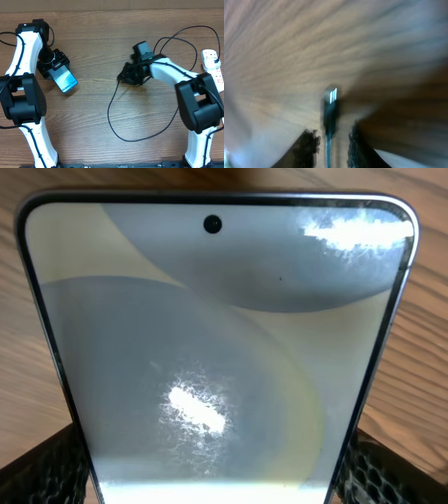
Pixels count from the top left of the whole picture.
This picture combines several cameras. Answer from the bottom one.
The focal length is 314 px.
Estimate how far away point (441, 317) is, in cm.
15.6
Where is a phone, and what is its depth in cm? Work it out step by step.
Position in the image: (219, 330)
Edge pixels: (50, 346), (384, 346)
Apparent size = 384 - 50 = 334 px
Actual size ≈ 7.6 cm
Depth = focal length * actual size / apparent size = 314 * 7.6 / 334 = 7.1 cm
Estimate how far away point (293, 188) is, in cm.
11.5
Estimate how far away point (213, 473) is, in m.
0.090
